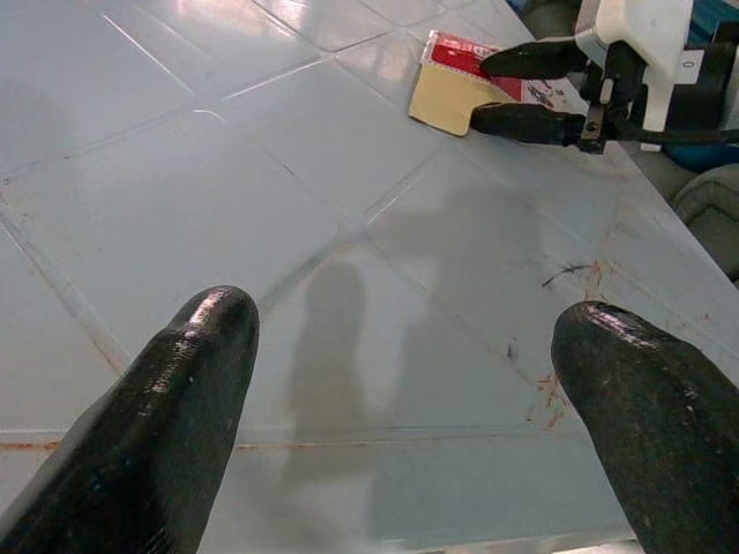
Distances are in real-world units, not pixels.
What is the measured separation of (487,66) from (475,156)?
96 millimetres

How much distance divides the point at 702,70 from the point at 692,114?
0.02m

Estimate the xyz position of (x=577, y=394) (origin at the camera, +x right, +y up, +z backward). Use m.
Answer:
(0.041, -0.024, -0.092)

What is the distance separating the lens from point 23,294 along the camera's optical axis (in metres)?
0.14

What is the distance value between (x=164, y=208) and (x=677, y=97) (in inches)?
10.50

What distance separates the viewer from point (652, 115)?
10.15 inches

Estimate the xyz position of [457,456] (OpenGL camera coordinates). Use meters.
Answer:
(0.029, -0.061, -0.156)

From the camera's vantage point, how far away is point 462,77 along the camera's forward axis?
0.34m

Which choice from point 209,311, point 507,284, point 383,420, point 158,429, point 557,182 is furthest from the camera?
point 557,182

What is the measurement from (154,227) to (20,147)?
0.06m

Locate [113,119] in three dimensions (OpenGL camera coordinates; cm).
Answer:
(-11.1, 6.7, -20.2)

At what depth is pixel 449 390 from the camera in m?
0.17

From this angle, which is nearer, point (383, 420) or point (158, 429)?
point (158, 429)

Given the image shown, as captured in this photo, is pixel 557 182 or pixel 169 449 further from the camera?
pixel 557 182

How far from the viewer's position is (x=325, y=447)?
0.467ft

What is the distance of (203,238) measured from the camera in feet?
0.58

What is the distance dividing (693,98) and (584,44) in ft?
0.23

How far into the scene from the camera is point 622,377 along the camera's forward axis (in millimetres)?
79

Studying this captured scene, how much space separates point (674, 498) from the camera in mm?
66

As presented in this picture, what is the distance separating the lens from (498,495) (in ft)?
0.50

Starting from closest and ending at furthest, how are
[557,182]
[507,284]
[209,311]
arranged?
1. [209,311]
2. [507,284]
3. [557,182]

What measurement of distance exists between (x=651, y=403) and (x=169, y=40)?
27.6cm

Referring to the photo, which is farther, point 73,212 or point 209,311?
point 73,212
